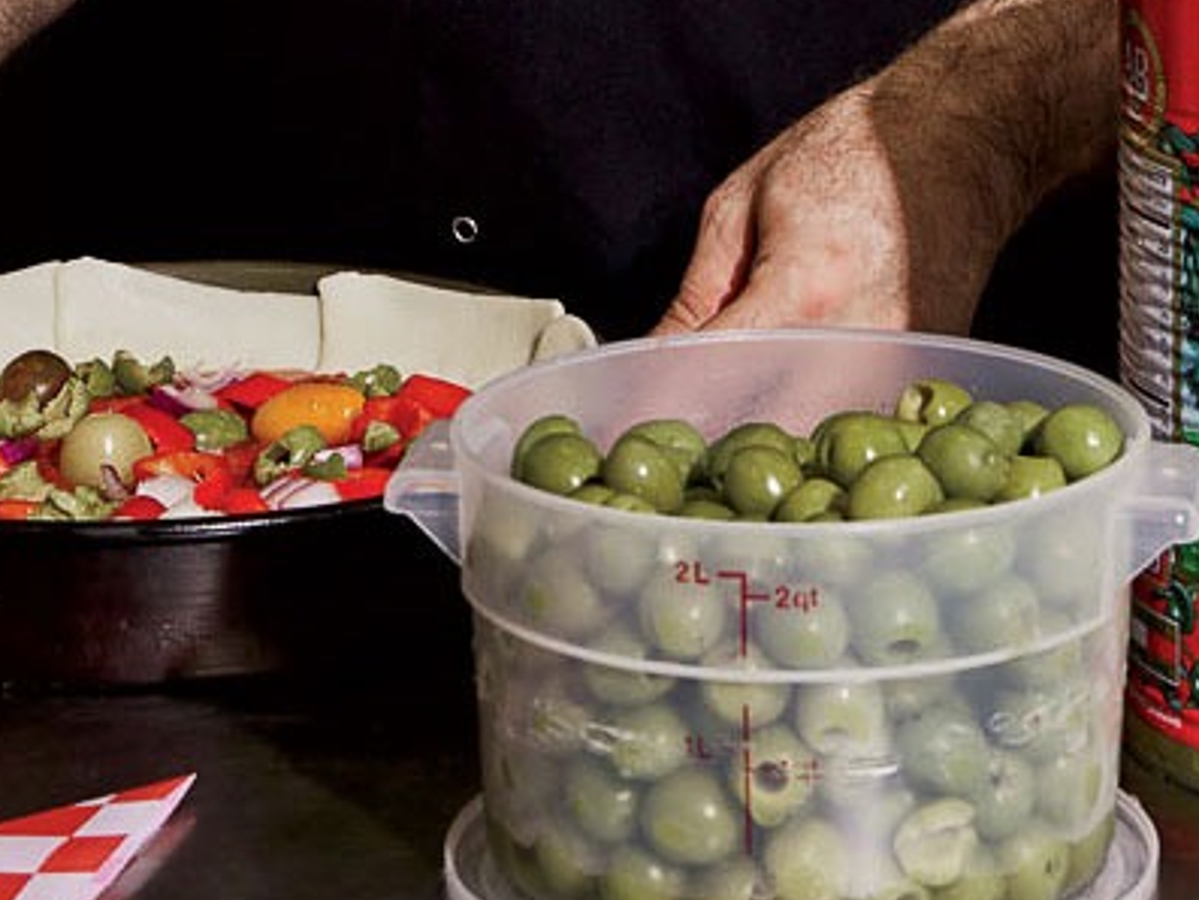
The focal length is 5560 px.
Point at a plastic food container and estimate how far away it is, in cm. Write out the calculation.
Pixel: (798, 690)
Edge pixels: (478, 653), (1118, 726)
Apparent size = sqrt((1118 - 478)^2 + (726 - 653)^2) = 644 px
Physical size ≈ 16.4 cm
Distance = focal length * physical size / apparent size = 5560 * 16.4 / 644 = 141.6 cm
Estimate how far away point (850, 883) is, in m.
1.413
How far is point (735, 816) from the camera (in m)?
1.410
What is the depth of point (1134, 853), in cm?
148.3
